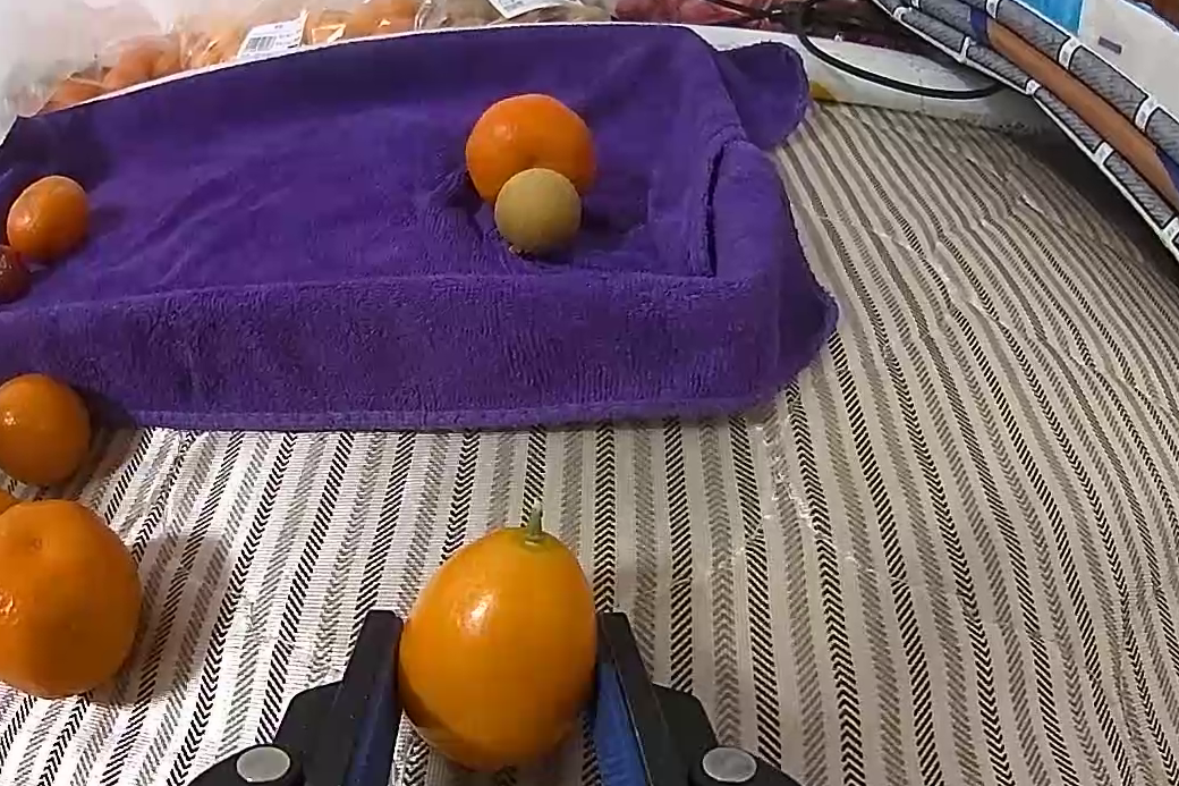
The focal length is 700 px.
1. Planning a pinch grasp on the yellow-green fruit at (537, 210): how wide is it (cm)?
Around 2.4 cm, I'd say.
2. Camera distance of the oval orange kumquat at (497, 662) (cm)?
The depth is 9.7 cm.
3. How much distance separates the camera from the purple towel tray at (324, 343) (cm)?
Roughly 15.5 cm from the viewpoint.
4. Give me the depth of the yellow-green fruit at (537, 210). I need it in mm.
About 179 mm from the camera.
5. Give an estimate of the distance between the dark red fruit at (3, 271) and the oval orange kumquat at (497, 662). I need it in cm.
That's roughly 26.7 cm.
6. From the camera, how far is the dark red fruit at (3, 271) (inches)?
Approximately 9.1 in.
